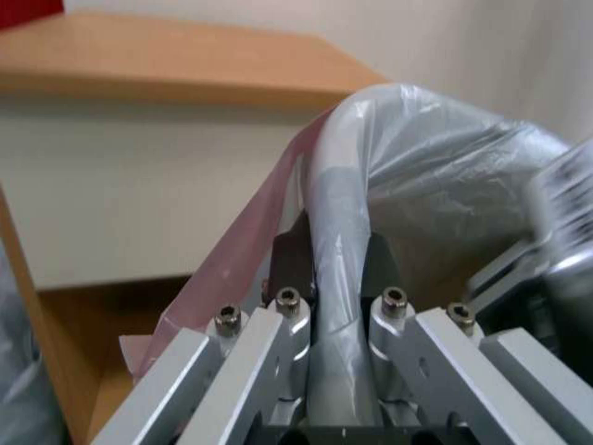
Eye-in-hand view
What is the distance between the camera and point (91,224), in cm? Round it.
28
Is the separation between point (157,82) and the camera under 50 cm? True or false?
true
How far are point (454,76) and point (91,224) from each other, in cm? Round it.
80
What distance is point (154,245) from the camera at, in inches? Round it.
12
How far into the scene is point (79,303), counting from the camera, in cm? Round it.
40
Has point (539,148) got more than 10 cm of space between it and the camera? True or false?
true
